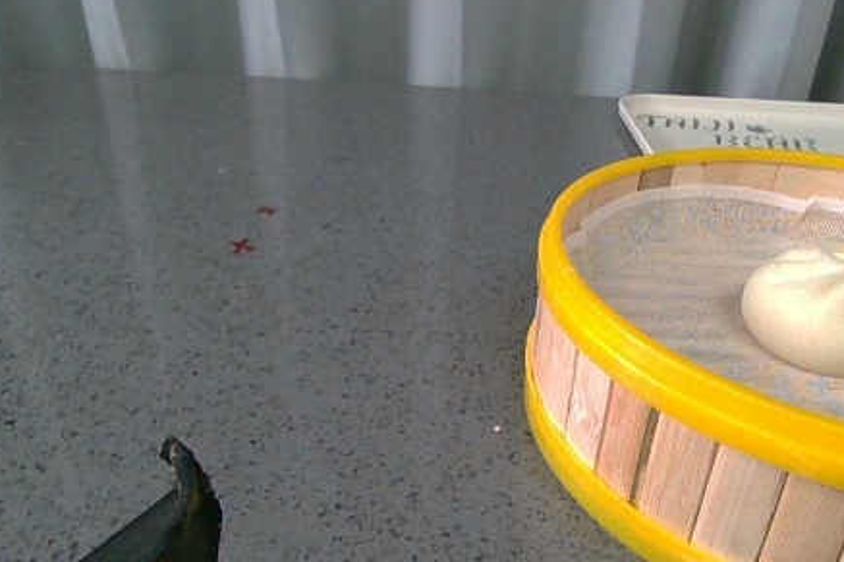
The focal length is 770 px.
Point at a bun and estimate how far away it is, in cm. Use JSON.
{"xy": [827, 309], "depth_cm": 26.2}
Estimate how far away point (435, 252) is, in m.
0.408
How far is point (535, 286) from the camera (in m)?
0.378
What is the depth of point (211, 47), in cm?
69.6
